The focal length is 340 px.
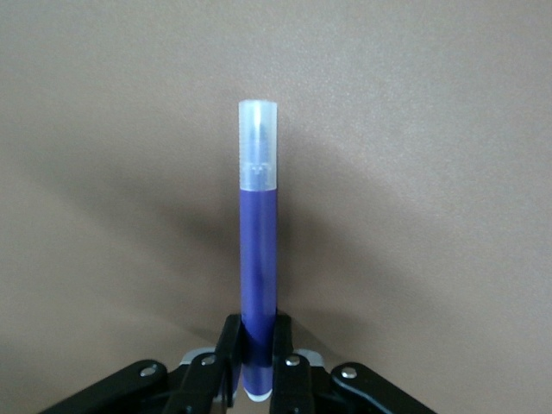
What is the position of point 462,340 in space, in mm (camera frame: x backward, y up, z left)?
(-147, -58, -82)

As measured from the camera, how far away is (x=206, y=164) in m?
0.14

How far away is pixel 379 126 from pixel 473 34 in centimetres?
4.7

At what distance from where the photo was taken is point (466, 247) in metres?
0.14

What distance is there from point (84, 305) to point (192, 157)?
0.09m

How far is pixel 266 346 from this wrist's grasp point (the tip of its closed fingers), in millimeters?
22

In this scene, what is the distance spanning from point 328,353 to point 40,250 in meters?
0.14

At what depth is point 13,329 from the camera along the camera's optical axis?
15.9 cm

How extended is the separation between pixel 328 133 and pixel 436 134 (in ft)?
0.14

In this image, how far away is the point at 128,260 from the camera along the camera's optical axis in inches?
5.86

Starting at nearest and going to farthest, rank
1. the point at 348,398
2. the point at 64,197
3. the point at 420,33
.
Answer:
the point at 348,398 → the point at 420,33 → the point at 64,197

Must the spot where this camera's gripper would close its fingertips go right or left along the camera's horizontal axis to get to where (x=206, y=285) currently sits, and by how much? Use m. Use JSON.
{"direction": "left", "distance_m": 0.022}

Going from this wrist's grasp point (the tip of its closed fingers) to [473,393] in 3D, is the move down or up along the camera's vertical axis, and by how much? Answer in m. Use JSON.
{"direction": "down", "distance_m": 0.022}

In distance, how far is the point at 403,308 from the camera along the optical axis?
0.479 feet

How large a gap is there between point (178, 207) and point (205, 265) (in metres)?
0.03

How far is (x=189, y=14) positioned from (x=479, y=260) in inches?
6.09

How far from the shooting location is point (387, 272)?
0.14 m

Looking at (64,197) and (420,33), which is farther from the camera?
(64,197)

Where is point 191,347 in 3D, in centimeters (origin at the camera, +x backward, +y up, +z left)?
(-15.5, -6.4, 4.1)

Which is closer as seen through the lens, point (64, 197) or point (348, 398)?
point (348, 398)

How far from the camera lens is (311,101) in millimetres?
132

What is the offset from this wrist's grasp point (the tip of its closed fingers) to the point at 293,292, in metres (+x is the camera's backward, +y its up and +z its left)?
(0.017, 0.026, -0.017)

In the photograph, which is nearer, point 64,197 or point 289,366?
point 289,366

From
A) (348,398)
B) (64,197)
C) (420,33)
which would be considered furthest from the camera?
(64,197)

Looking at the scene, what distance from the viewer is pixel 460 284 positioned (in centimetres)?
14.3

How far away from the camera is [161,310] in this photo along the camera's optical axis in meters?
0.15

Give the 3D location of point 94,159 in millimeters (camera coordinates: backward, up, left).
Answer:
(-141, 22, 78)
